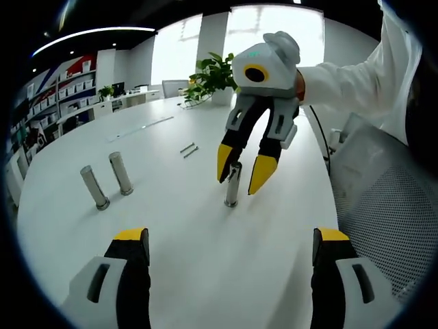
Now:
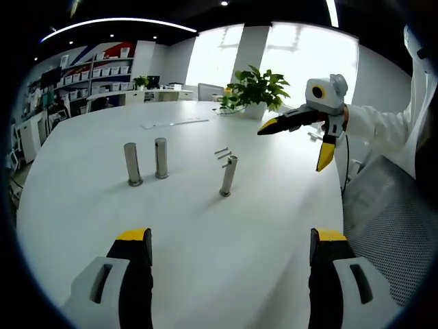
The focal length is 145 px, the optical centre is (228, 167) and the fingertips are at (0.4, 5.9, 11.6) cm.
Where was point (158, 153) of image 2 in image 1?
[115, 169]
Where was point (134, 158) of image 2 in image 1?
[93, 181]
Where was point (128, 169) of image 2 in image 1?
[91, 194]
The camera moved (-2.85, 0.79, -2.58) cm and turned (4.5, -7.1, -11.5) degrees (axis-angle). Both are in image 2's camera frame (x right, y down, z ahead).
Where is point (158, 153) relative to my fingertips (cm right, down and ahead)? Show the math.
Same point in image 1: (115, 169)
Lens distortion: too large to triangulate
Depth by eye ≈ 20.3 cm
Right of the camera ≈ -10.7 cm
Down from the camera ≈ -2.2 cm
From the fingertips = (right, down, depth) - fingertips = (-10.7, -2.2, 20.3) - (0.4, 5.9, 11.6) = (-11.1, -8.1, 8.7) cm
If I closed now, would that point be between the fingertips? no
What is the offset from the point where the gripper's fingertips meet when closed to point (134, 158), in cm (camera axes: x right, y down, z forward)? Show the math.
Same point in image 1: (93, 181)
Lens distortion: too large to triangulate
Depth by eye ≈ 17.7 cm
Right of the camera ≈ -13.5 cm
Down from the camera ≈ -1.3 cm
From the fingertips = (right, down, depth) - fingertips = (-13.5, -1.3, 17.7) - (0.4, 5.9, 11.6) = (-13.9, -7.2, 6.1) cm
If I closed now, would that point be between the fingertips? no
